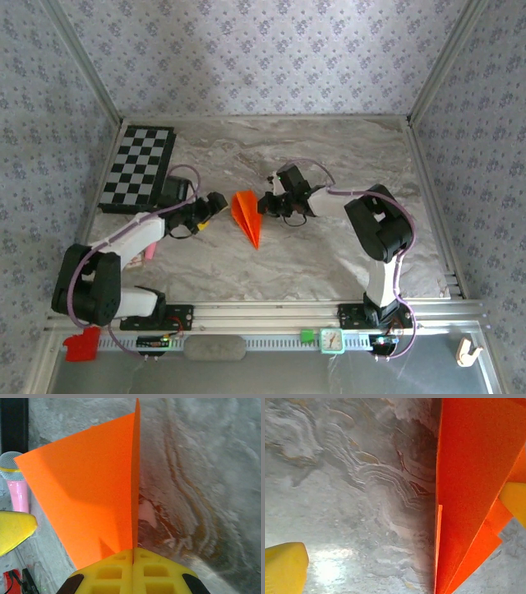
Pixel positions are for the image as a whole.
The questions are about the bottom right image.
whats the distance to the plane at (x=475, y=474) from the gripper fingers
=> ~68 mm
